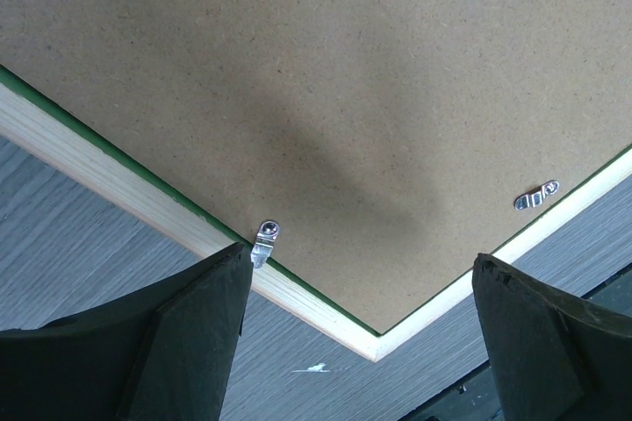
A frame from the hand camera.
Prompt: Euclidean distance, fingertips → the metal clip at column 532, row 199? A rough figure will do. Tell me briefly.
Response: 90 mm, roughly.

